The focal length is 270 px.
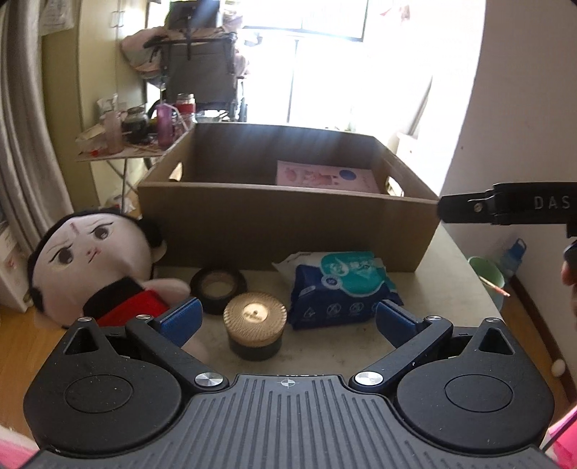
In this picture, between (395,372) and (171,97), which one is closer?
(395,372)

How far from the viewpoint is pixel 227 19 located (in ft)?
3.425

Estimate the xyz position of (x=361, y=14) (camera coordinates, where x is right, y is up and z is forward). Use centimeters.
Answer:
(68.5, 188.1, 168.6)

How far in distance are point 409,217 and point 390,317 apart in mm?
170

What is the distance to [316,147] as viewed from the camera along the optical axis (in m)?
0.465

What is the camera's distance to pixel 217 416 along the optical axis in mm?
47

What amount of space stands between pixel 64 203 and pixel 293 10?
2175 millimetres

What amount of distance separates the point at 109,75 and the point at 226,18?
648 mm

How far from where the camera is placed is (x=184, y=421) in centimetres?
4.4

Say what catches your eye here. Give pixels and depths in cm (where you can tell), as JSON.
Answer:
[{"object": "plush doll", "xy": [93, 259]}, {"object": "blue-green tissue pack", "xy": [344, 288], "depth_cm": 23.6}, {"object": "pink booklet", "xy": [326, 176], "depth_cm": 45.3}, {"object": "open cardboard box", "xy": [288, 220], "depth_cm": 25.2}, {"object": "tan lid", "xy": [255, 330], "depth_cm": 19.7}, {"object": "cluttered side table", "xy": [139, 149], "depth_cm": 83.2}]

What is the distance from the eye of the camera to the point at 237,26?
1107 mm

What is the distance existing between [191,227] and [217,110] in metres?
1.382

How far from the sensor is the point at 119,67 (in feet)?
3.321

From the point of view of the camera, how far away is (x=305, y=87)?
2184 millimetres

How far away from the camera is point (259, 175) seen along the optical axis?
49.0 cm

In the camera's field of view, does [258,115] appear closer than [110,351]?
No

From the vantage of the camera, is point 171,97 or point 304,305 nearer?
point 304,305

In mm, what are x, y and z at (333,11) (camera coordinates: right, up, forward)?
(433, 1877, 1687)
